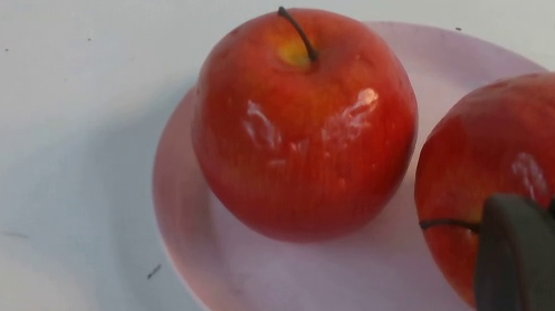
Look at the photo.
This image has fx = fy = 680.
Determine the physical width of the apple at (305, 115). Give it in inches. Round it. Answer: 3
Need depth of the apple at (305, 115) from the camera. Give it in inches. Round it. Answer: 8
